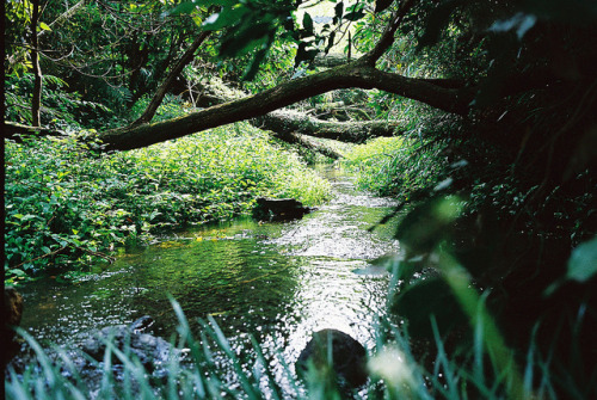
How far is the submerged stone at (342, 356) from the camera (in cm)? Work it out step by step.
Edges: (299, 355), (367, 374)
Real span ≈ 33.5 cm
Span in pixels = sqrt((367 - 299)^2 + (374 - 355)^2) = 71 px
Focal length ≈ 360 px
Distance = focal length * real span / span in pixels = 360 * 33.5 / 71 = 169.9 cm
